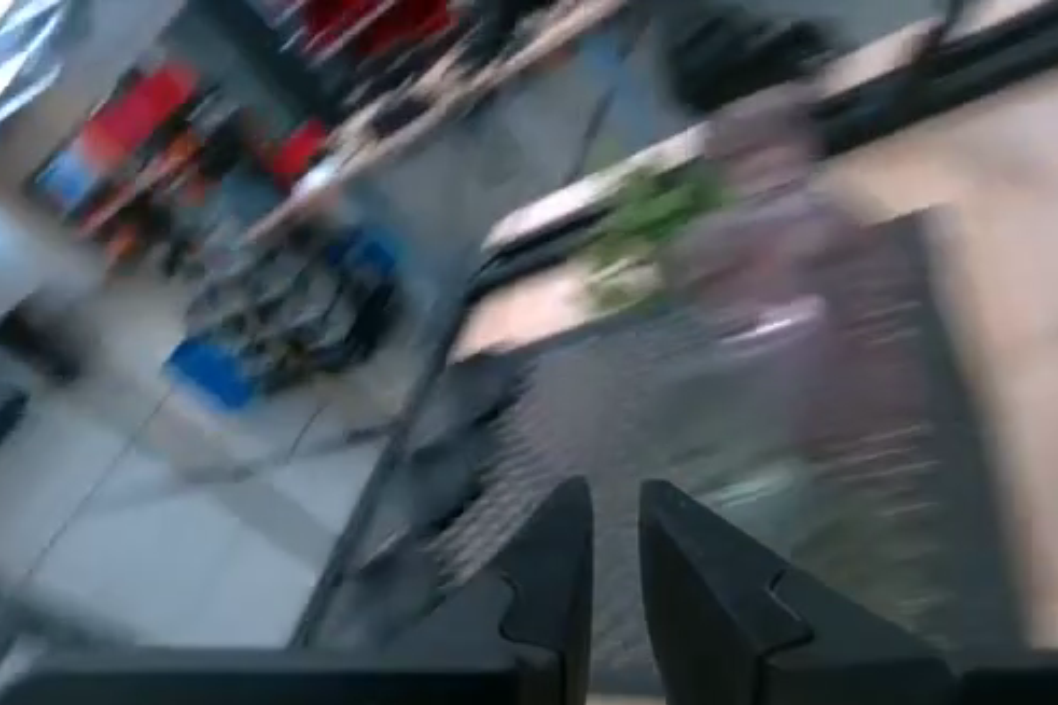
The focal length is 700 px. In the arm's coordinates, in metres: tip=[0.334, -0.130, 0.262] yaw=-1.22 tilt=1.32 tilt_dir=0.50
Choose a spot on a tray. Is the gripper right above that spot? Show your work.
Tray: at (766, 432)
Going straight down, the gripper lands: below the image
Error right in the image ≈ 0.014 m
Error up in the image ≈ 0.141 m
Image right, in the arm's axes = (cos(yaw), sin(yaw)) = (cos(-1.22), sin(-1.22)) = (0.344, -0.939)
Image up, in the arm's axes = (-sin(yaw), cos(yaw)) = (0.939, 0.344)
Move = error right · image right + error up · image up = 0.014 · (0.344, -0.939) + 0.141 · (0.939, 0.344) = (0.137, 0.035) m
Goal = tip + move = (0.334, -0.130) + (0.137, 0.035) = (0.471, -0.095) m
Distance to move = √(0.137² + 0.035²) = 0.141 m
Lined up (within 0.02 m)? 0.141 ≥ 0.02, so no
